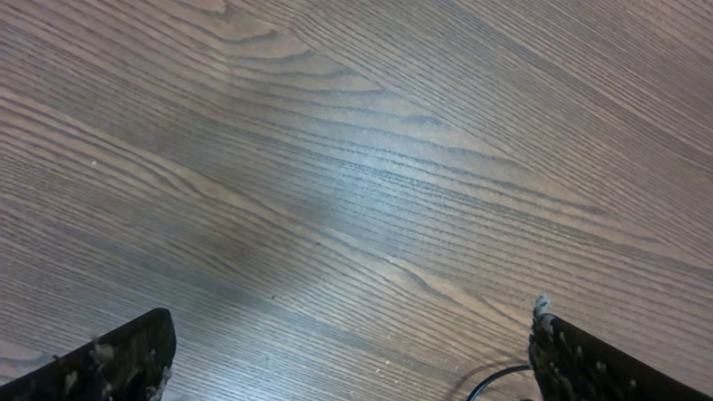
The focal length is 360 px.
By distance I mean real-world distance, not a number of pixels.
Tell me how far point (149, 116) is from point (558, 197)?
1.132 ft

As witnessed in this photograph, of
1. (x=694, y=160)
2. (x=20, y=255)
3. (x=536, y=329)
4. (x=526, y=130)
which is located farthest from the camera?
(x=694, y=160)

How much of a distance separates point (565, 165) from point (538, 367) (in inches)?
11.28

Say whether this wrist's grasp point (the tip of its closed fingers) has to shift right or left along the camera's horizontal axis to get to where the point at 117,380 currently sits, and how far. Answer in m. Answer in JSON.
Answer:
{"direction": "left", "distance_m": 0.049}

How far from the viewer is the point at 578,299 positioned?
34.1 centimetres

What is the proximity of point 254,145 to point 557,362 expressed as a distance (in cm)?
24.0

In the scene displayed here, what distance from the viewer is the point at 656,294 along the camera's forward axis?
1.179ft

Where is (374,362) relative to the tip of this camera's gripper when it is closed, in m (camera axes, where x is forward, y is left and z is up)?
(0.210, -0.015, -0.103)

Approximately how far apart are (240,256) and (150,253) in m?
0.063

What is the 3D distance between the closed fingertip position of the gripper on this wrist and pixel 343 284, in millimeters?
202

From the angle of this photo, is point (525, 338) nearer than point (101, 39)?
No

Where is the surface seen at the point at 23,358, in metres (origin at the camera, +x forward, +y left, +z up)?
(0.253, 0.235, -0.111)

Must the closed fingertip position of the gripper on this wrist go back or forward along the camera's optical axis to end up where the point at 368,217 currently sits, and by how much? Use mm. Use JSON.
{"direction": "forward", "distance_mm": 199}

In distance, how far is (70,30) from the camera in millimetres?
244

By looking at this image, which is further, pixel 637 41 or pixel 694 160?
pixel 694 160

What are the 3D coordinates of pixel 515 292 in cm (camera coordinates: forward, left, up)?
(32.7, -14.3, -8.3)

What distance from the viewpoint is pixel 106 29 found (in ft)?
0.815

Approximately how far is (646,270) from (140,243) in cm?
45.5

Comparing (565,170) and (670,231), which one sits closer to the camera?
(565,170)

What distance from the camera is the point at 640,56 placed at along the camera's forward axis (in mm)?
335

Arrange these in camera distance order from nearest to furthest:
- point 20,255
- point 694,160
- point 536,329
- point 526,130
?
point 536,329
point 20,255
point 526,130
point 694,160

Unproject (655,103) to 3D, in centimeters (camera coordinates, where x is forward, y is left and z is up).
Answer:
(34.2, -28.5, 9.4)

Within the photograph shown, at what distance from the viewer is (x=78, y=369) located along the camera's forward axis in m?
0.063

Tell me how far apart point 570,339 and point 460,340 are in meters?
0.261

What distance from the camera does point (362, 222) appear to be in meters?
0.294

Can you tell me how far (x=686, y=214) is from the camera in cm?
36.0

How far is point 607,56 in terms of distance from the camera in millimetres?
329
